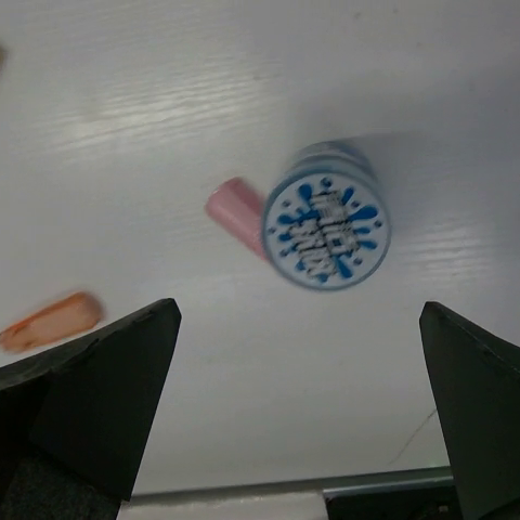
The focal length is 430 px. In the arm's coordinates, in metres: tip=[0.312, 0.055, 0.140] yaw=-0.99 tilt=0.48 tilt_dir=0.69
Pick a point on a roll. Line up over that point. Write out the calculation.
Roll: at (327, 228)
Going straight down, the gripper lands at: (310, 246)
Gap right in the image ≈ 0.009 m
Gap up in the image ≈ 0.010 m
Image right, in the arm's axes = (cos(yaw), sin(yaw)) = (cos(-0.99), sin(-0.99)) = (0.549, -0.836)
Image up, in the arm's axes = (-sin(yaw), cos(yaw)) = (0.836, 0.549)
Move = gap right × image right + gap up × image up = 0.009 × (0.549, -0.836) + 0.010 × (0.836, 0.549) = (0.013, -0.002) m
New position = tip + move = (0.312, 0.055) + (0.013, -0.002) = (0.325, 0.053) m
Distance to move = √(0.013² + (-0.002)²) = 0.013 m
Already lined up (within 0.02 m)? 0.013 < 0.02, so yes
